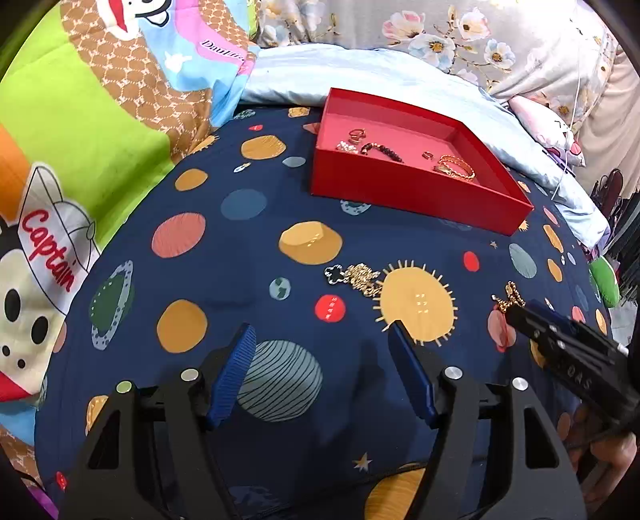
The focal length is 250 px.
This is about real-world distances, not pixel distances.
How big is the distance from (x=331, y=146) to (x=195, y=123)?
194 millimetres

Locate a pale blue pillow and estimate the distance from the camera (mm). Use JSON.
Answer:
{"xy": [380, 76], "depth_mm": 533}

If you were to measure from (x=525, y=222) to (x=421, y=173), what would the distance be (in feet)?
0.740

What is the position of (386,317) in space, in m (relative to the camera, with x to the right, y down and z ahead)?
(0.044, 0.038, 0.156)

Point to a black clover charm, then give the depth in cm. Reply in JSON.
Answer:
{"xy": [335, 274], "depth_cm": 17.2}

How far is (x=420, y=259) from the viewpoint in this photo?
0.191 meters

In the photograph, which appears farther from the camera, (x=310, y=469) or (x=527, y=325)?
(x=527, y=325)

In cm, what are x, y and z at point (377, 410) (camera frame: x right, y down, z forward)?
(3.2, 8.6, 11.9)

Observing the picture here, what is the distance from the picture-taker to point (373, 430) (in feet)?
0.364

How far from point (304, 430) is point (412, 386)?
0.220 feet

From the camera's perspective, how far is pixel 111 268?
0.488 feet

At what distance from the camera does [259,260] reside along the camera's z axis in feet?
0.561

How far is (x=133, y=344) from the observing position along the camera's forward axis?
11.9cm

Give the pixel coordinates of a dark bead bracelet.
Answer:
(381, 149)

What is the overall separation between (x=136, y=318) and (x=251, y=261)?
0.094 m

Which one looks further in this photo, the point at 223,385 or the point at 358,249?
the point at 358,249

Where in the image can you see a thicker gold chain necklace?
(511, 299)

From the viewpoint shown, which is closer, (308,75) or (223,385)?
(223,385)

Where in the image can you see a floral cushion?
(440,28)

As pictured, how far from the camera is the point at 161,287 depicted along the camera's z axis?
14.7 centimetres

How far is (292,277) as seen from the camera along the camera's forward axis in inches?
6.52

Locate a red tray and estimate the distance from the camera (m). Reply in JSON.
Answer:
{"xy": [404, 192], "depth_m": 0.205}

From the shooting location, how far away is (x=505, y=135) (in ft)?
1.521
